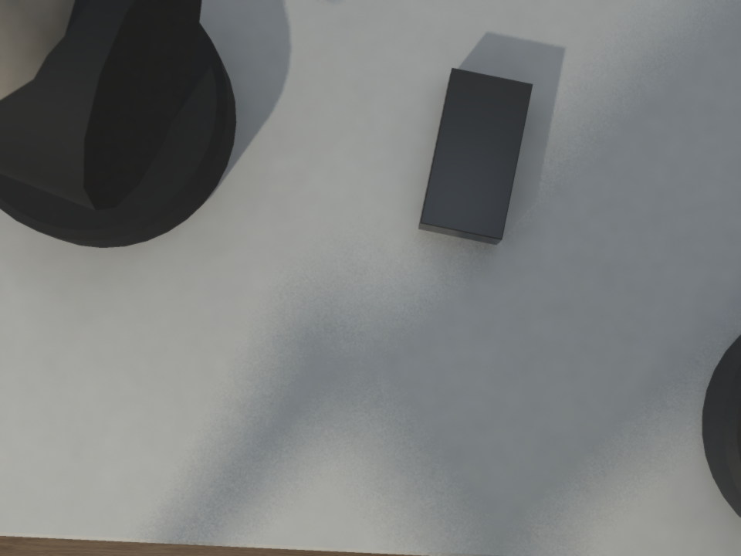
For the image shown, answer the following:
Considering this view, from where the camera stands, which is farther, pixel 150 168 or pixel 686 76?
pixel 686 76

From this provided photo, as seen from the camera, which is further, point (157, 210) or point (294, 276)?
point (294, 276)

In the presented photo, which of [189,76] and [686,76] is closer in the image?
[189,76]

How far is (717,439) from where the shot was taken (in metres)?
0.414

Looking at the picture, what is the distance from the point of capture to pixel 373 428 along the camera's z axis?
43.8 cm

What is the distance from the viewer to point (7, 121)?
0.966 feet

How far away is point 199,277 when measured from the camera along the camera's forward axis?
444 millimetres

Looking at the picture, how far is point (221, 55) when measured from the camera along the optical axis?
0.452 m

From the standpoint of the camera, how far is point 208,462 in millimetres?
437

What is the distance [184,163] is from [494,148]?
13.4cm

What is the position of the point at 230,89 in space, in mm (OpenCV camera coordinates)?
(-62, -84, 434)

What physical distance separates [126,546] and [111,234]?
932mm

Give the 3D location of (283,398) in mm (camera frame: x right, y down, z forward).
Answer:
(-39, 54, 439)

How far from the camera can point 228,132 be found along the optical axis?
1.398 ft

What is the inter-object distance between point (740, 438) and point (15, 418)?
0.315m

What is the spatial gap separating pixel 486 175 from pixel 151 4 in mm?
176

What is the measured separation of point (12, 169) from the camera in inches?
12.41

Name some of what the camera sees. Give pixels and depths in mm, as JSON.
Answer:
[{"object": "block", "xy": [475, 157], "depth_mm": 427}]
